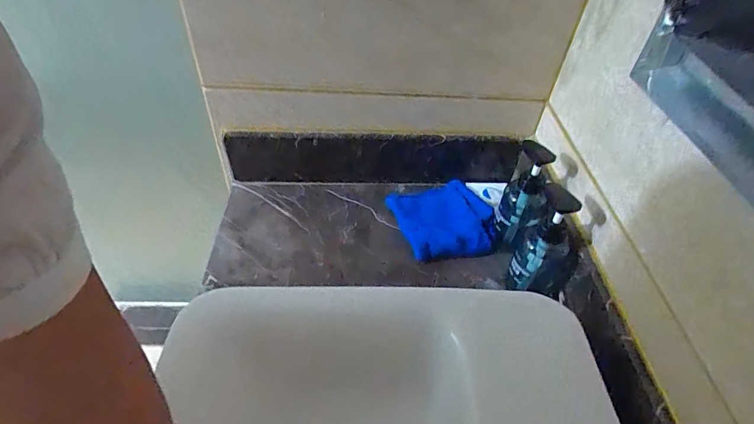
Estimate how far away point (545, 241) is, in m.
0.54
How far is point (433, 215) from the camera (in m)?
0.67
